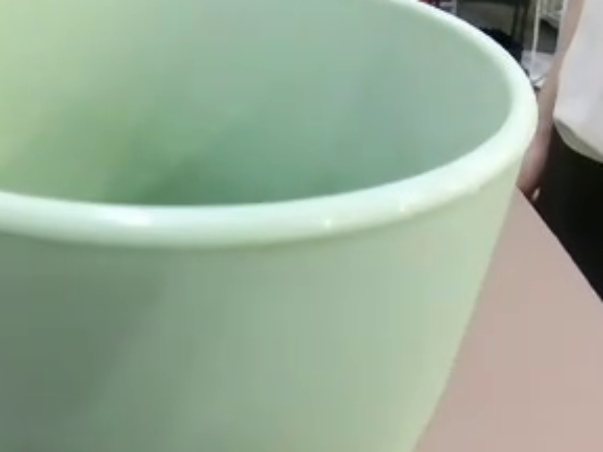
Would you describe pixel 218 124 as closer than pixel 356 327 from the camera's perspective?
No

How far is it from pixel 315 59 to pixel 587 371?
0.792ft

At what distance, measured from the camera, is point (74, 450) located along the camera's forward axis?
0.218ft

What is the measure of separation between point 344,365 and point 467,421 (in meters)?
0.23

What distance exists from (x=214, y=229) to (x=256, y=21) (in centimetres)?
6.9

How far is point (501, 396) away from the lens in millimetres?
289

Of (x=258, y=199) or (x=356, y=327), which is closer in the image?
(x=356, y=327)

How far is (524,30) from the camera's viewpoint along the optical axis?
10.206ft

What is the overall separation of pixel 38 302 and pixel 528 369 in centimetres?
27.9

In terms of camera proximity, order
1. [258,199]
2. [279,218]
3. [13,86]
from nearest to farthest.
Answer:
[279,218]
[13,86]
[258,199]

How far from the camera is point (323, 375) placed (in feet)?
0.21

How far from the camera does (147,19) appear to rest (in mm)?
113

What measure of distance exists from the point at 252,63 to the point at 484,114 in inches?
1.69

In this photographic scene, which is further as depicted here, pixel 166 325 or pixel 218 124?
pixel 218 124

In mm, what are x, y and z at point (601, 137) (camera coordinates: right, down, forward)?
(235, -69, 556)

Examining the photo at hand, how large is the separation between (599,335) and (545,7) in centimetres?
315.0

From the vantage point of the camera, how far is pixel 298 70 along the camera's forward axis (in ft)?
0.38

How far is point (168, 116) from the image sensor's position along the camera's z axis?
4.73 inches

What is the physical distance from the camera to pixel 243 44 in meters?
0.12

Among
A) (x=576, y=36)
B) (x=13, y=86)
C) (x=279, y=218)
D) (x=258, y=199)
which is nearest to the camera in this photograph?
(x=279, y=218)

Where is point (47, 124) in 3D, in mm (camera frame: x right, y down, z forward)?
(-38, -16, 111)

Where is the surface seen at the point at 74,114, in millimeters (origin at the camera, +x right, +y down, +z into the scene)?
(-35, -18, 113)

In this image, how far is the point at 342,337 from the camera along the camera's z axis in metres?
0.06
